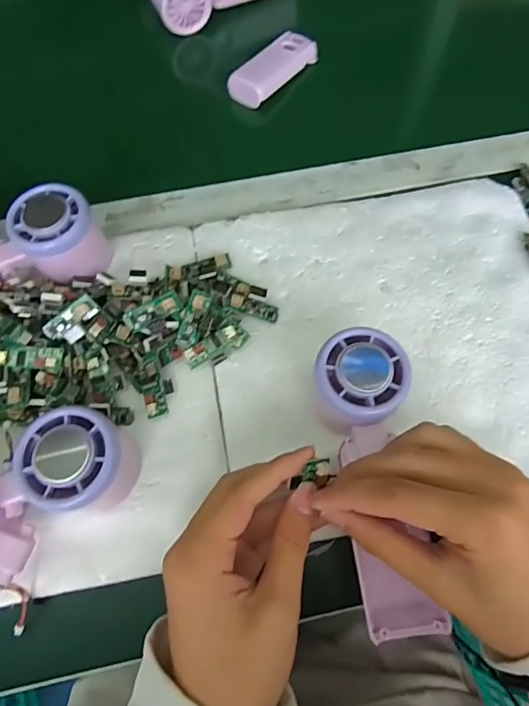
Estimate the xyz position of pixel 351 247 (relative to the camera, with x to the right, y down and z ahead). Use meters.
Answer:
(0.069, -0.084, 0.365)

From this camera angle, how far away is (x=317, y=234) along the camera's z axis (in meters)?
0.371

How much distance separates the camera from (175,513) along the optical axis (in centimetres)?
29.6

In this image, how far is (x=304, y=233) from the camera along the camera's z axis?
0.372 m

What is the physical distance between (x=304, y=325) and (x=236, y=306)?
52mm

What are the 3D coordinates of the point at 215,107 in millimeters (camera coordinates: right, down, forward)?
(-49, -245, 453)

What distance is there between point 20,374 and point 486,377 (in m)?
0.316

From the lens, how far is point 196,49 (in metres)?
0.501

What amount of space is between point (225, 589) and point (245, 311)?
7.09 inches

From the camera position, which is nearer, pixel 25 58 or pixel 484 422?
pixel 484 422

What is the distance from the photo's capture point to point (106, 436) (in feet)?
0.842

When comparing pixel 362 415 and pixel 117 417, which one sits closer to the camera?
pixel 362 415

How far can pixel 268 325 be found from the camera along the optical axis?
1.111ft

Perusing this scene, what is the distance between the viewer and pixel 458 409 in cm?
31.4

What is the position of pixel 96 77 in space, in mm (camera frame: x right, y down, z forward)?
(-182, -298, 492)

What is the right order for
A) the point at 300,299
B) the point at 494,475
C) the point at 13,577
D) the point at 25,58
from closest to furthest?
1. the point at 494,475
2. the point at 13,577
3. the point at 300,299
4. the point at 25,58

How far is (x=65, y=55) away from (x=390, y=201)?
1.334 feet

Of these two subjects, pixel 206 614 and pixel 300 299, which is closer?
pixel 206 614

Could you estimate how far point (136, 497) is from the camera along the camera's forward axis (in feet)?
0.972

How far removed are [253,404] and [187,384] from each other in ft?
0.158

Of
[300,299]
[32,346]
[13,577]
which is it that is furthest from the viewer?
[300,299]

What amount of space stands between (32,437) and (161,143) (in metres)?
0.347

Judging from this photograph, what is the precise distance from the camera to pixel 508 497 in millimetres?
206
